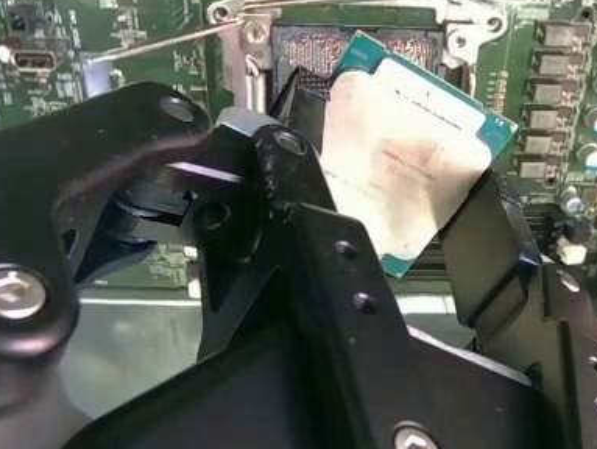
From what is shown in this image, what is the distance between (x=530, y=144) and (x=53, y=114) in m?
0.178

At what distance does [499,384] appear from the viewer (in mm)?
90

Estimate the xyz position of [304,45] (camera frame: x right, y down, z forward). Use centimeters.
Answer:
(0.2, -6.2, 21.1)

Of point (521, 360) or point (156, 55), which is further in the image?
point (156, 55)

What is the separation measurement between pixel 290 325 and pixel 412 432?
2.4cm

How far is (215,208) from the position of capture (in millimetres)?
112

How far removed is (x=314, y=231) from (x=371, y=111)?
0.059m

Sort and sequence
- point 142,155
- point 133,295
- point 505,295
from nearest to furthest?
point 142,155, point 505,295, point 133,295

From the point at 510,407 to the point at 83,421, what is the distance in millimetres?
56

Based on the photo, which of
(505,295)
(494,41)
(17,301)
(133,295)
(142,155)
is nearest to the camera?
(17,301)

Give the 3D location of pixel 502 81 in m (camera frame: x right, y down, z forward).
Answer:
(0.074, -0.052, 0.216)

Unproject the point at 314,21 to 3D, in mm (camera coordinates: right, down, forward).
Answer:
(5, -69, 207)

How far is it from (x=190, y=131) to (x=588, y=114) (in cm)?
17.2

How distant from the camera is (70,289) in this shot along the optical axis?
71 mm

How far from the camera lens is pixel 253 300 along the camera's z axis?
0.312ft

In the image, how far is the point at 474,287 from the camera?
13.6 centimetres

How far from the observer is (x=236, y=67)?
212 millimetres

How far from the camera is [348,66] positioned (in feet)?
0.451

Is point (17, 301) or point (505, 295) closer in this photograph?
point (17, 301)

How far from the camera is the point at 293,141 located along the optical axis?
0.389ft

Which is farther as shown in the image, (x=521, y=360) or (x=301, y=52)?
(x=301, y=52)

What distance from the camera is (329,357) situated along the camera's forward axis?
0.240 ft

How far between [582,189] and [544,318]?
0.495 feet
